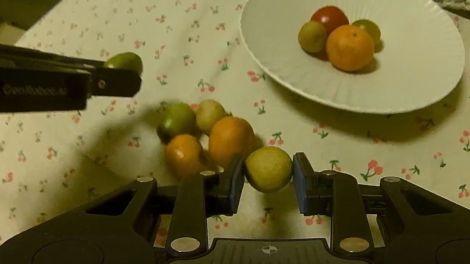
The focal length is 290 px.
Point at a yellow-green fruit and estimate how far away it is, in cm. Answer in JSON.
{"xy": [269, 169], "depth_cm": 12.7}
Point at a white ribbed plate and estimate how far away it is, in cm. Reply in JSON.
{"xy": [417, 72], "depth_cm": 23.2}
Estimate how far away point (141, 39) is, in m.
0.309
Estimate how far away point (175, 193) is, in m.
0.088
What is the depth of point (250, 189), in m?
0.192
